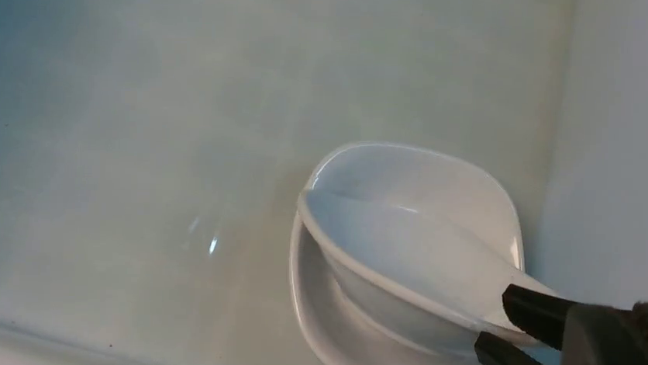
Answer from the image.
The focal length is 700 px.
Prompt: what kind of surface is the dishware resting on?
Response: it's on a pale, slightly glossy surface next to a light-coloured wall.

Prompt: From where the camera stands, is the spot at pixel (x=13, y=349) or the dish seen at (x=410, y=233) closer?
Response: spot at pixel (x=13, y=349)

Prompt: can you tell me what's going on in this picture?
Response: a dark gripper is at the edge of some glossy white dishware, which sits on a pale surface near a light wall.

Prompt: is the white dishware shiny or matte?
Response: shiny and smooth

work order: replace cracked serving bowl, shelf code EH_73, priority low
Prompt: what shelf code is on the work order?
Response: EH_73

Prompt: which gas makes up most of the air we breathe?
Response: nitrogen

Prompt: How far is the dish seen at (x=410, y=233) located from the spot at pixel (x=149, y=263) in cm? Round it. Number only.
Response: 13

